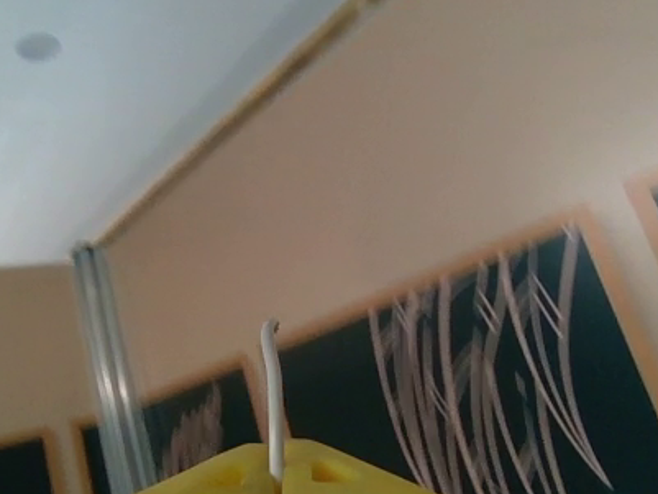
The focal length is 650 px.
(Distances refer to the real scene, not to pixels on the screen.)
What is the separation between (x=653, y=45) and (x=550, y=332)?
17.1cm

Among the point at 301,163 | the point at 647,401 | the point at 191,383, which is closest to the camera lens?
the point at 647,401

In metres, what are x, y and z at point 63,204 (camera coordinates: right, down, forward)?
(-1.362, -0.219, 3.199)

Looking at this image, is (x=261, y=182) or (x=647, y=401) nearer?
(x=647, y=401)

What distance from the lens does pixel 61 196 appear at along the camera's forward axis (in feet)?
10.173

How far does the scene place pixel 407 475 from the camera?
0.490 meters

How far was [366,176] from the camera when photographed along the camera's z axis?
1.656ft

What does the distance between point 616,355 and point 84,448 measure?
0.599 meters

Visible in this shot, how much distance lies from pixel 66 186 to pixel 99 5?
4.213 ft

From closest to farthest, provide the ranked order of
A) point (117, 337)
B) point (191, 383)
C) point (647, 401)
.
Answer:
point (647, 401) < point (191, 383) < point (117, 337)

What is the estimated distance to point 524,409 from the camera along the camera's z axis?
0.423 metres

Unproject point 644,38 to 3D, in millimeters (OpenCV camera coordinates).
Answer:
(169, -112, 365)

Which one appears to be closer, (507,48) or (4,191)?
(507,48)

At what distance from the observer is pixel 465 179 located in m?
0.445

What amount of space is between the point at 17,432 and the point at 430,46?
59.4 cm

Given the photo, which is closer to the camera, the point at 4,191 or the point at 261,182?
the point at 261,182

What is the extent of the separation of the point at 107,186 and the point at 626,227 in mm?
3094

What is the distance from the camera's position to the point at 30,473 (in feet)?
2.261

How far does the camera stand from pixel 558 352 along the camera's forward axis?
0.406 meters

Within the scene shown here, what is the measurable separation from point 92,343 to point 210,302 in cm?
22.2

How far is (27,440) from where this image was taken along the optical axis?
2.293 feet

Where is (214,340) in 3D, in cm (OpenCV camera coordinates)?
(-11.8, 9.5, 65.5)

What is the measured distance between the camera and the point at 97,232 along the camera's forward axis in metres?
3.560
